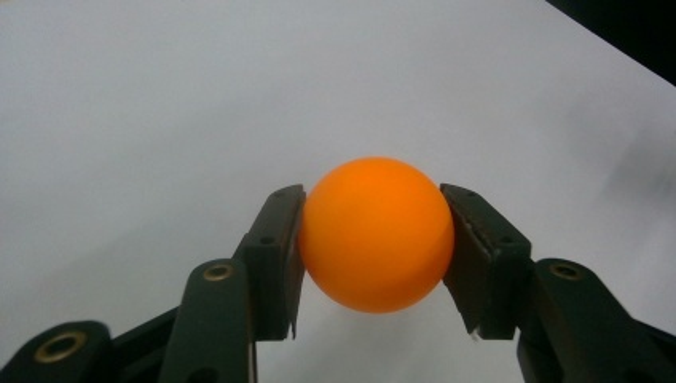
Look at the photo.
I'd like to know the width of the orange ball located at (377, 227). Answer in metres. Just the number.

0.034

Please tell me the depth of the orange ball located at (377, 227) as seen from the camera. Answer in metres. Just the number.

0.070

